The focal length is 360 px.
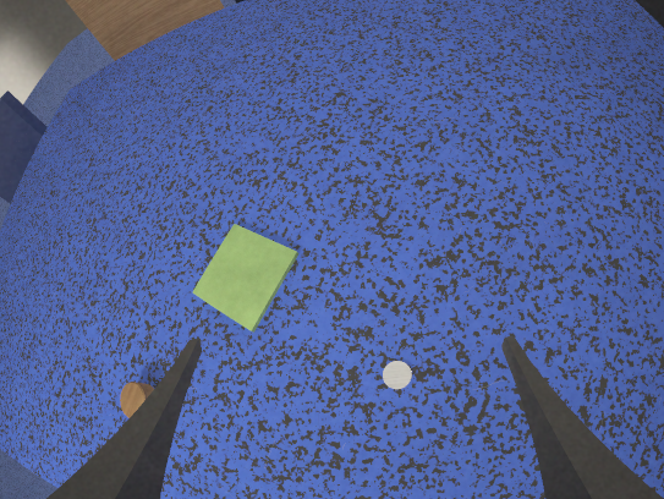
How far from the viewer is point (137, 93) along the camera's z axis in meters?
0.583

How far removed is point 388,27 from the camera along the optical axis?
447mm

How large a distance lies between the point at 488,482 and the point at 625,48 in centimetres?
56.4

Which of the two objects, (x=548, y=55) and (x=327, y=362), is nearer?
(x=327, y=362)

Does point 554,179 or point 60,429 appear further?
point 60,429

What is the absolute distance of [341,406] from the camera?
0.257 metres

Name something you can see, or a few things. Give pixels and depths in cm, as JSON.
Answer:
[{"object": "cylinder", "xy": [133, 396], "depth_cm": 28.5}, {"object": "tile", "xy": [245, 275], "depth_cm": 32.5}, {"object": "coin", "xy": [396, 374], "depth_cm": 25.5}]

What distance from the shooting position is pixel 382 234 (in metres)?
0.310

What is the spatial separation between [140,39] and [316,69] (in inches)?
67.88

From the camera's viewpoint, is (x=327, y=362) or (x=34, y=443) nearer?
(x=327, y=362)

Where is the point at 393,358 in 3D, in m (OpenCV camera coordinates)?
(0.047, 0.084, 0.263)

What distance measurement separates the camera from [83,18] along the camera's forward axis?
1297 mm

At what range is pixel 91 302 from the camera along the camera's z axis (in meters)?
0.383

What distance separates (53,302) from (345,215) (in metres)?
0.447

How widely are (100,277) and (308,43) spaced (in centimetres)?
44.3

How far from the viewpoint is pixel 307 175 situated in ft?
1.186

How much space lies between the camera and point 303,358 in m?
0.282

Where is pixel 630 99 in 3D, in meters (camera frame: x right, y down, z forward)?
(0.355, -0.182, 0.293)
